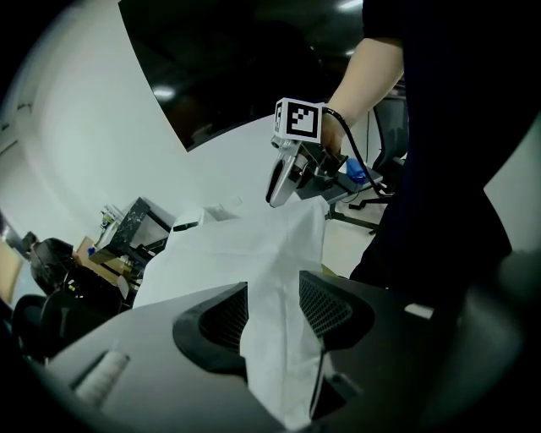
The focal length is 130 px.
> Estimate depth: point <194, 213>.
952 mm
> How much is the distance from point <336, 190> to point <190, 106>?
664 mm
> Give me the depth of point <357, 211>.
1139 mm
